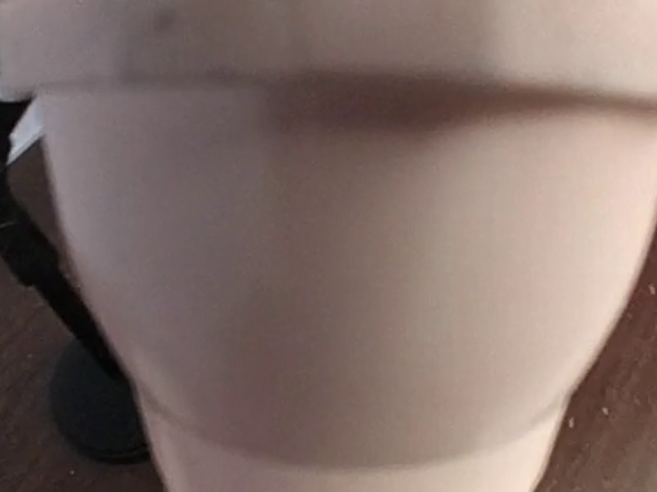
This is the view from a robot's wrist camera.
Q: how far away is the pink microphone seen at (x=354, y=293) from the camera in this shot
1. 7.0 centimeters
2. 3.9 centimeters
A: 2
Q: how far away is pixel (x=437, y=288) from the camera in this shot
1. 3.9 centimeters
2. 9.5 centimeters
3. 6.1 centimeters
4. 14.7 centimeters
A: 1
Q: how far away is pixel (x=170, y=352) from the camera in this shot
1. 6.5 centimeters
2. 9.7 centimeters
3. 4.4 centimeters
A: 3
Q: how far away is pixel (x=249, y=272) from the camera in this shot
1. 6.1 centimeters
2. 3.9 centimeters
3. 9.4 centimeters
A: 2
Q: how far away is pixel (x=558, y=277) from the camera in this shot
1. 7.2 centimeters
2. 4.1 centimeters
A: 2
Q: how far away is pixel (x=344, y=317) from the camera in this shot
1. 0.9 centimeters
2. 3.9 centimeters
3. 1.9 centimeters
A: 2
